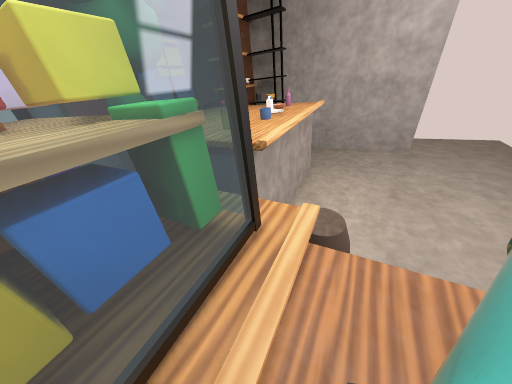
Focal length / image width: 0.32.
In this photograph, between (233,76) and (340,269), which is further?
(340,269)

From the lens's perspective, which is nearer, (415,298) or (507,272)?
(507,272)

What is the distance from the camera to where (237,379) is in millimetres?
292

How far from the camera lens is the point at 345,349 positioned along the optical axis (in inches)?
14.20

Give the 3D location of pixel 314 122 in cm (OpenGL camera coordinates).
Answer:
(117.7, 139.8, -370.3)

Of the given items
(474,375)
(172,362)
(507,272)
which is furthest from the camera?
(172,362)

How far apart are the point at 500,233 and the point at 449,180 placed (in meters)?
0.991

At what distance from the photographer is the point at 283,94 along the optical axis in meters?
3.557

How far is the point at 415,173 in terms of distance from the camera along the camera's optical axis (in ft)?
8.462

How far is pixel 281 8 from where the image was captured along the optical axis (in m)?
2.840

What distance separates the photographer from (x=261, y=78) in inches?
134.61

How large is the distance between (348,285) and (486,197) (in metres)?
2.732

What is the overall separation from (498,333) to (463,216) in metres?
2.560

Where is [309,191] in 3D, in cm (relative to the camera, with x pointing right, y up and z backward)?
(71.3, 0.7, -245.4)

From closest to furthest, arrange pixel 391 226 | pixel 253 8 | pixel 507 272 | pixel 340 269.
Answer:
pixel 507 272 → pixel 340 269 → pixel 391 226 → pixel 253 8

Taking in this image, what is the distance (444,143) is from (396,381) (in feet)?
15.230

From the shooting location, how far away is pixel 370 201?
84.12 inches

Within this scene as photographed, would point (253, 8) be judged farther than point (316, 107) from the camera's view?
Yes

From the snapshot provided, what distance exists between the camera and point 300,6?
2943mm

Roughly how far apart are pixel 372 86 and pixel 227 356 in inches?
153.72

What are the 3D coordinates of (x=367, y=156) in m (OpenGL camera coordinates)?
(1.968, 0.626, -3.248)

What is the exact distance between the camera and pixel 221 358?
1.078ft

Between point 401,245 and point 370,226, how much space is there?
284mm
